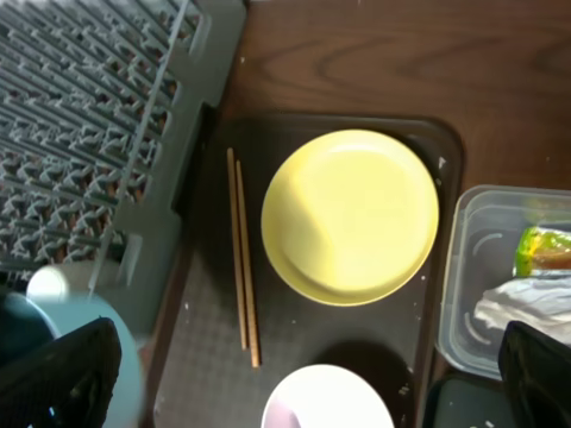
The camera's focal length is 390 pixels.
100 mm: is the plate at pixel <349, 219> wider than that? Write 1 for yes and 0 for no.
1
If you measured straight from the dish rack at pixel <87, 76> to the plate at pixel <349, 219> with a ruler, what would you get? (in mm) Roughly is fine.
about 462 mm
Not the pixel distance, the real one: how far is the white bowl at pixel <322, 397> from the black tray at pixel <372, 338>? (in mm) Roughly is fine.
about 73 mm
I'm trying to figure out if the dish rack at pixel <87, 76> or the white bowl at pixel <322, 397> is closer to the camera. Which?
the white bowl
